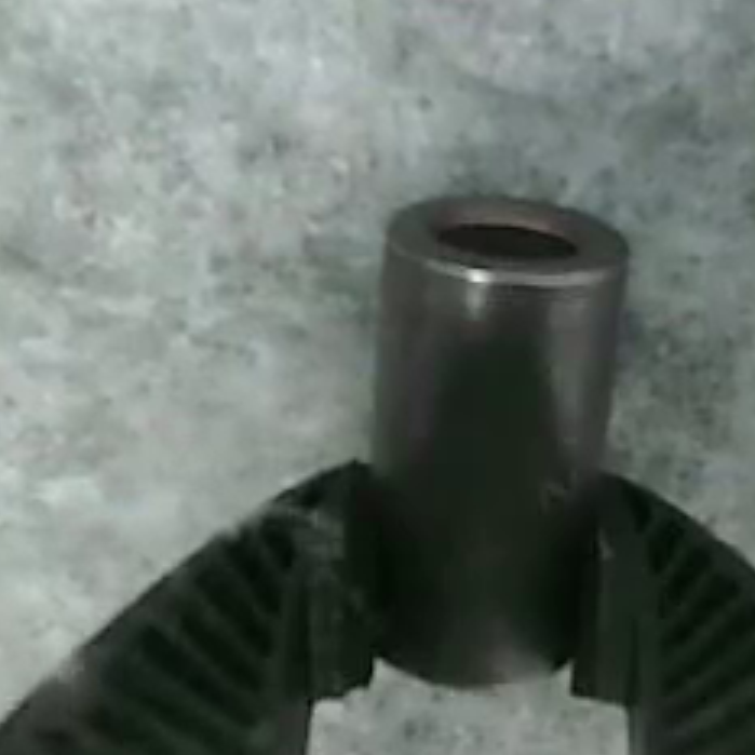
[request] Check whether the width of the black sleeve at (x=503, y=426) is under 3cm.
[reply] Yes
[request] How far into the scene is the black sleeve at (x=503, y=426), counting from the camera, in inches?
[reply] Approximately 4.3in
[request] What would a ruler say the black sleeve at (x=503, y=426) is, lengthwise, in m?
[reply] Approximately 0.039m
